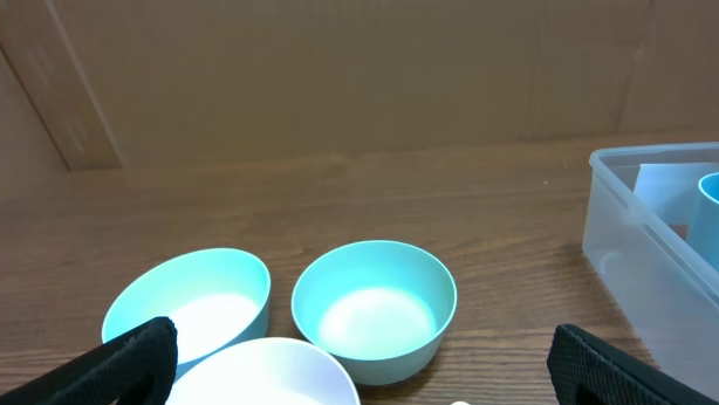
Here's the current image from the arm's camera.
1. Estimate how far the point at (307, 207) lies from the point at (694, 317) in the physical scene. Give it in m.
Roughly 0.378m.
2. Not the pixel distance, the real one: how far is the point at (506, 169) from the point at (542, 390)? Give it in m.
Roughly 0.333m.
3. Say whether the point at (542, 390) is located less than 0.2m from the camera that shot this. (Y/N)
N.
